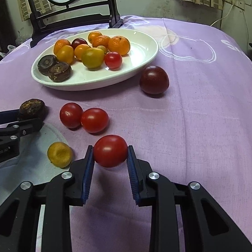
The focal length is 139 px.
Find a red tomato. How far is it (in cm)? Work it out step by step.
Position in the image: (110, 151)
Edges: (93, 151), (127, 151)
Span in the image = 127 - 93 = 34 px
Real span ≈ 2.8 cm
Distance from the camera = focal length × real span / span in the image = 139 × 2.8 / 34 = 11.4 cm
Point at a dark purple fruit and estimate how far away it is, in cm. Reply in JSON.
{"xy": [154, 79], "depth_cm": 16.9}
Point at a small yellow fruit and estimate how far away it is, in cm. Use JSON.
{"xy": [59, 154], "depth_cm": 12.8}
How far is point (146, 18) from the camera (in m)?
0.420
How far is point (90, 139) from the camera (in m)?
0.158
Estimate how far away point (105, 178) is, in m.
0.127
